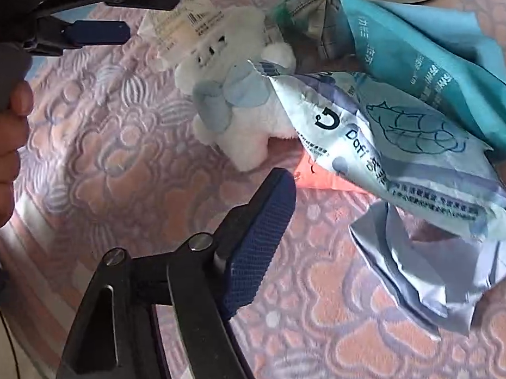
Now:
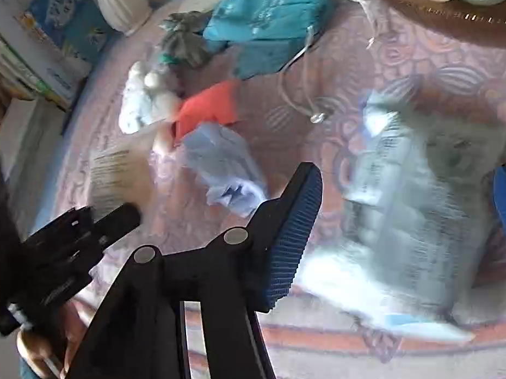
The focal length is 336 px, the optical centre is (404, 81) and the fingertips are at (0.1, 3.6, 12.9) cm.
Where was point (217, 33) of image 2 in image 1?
[366, 30]
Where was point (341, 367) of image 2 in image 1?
out of view
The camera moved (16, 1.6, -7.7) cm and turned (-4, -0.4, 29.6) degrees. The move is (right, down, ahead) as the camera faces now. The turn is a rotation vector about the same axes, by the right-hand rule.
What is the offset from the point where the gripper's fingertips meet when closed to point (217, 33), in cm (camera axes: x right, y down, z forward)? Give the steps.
In image 1: (366, 30)
Lens distortion: too large to triangulate
Depth: about 30.0 cm
Right of the camera: about -19.0 cm
Down from the camera: about -4.9 cm
Offset = (right, down, depth) - fingertips = (-19.0, -4.9, 30.0) - (0.1, 3.6, 12.9) = (-19.1, -8.5, 17.1) cm
Would the fingertips close on that exact spot? no
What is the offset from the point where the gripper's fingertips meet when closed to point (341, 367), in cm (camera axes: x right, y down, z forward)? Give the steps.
In image 1: out of view, so can't triangulate
Depth: about 13.9 cm
Right of the camera: about -3.6 cm
Down from the camera: about 16.5 cm
Offset = (right, down, depth) - fingertips = (-3.6, 16.5, 13.9) - (0.1, 3.6, 12.9) = (-3.7, 12.9, 1.0) cm
Would the fingertips close on that exact spot? no
